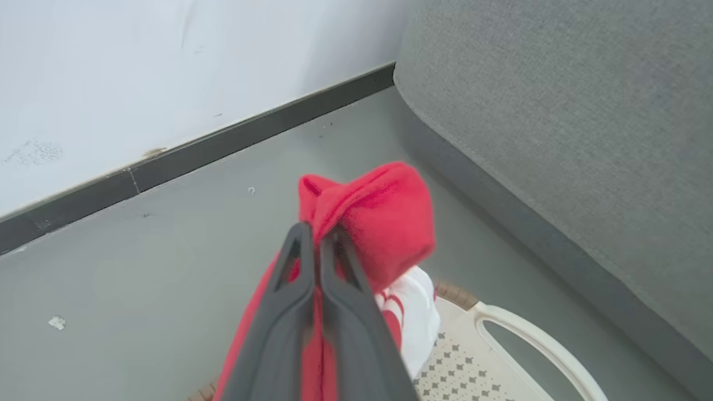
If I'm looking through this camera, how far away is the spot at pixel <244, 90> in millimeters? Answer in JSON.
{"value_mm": 477}

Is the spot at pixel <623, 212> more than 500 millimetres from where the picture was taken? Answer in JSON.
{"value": false}

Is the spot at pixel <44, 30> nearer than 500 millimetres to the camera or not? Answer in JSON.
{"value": true}

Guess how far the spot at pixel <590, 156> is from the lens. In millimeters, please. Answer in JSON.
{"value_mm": 307}

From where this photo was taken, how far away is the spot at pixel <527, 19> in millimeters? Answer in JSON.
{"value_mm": 310}

